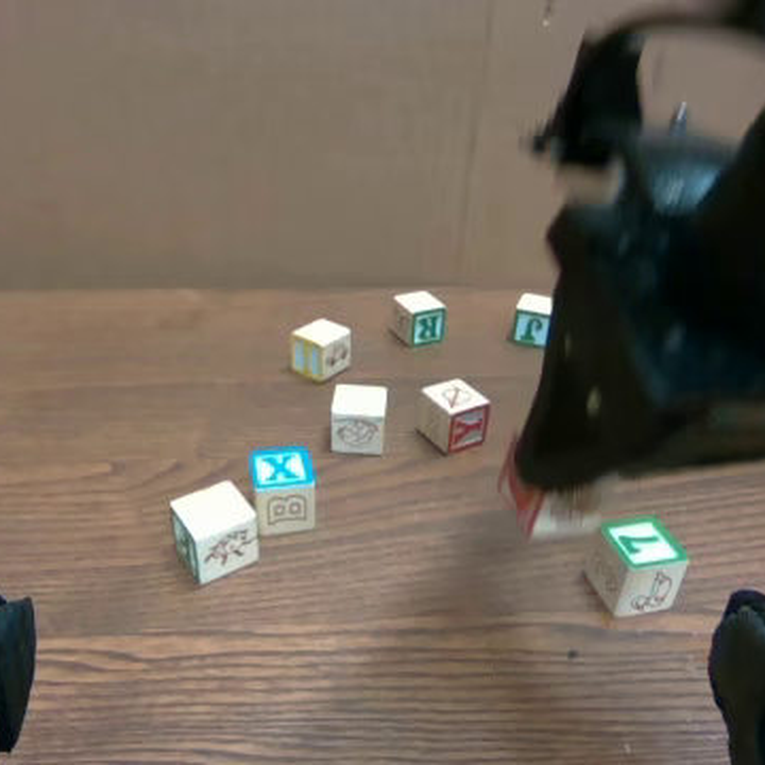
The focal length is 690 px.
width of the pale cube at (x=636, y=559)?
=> Around 4.4 centimetres.
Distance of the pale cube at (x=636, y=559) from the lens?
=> Around 29.6 centimetres.
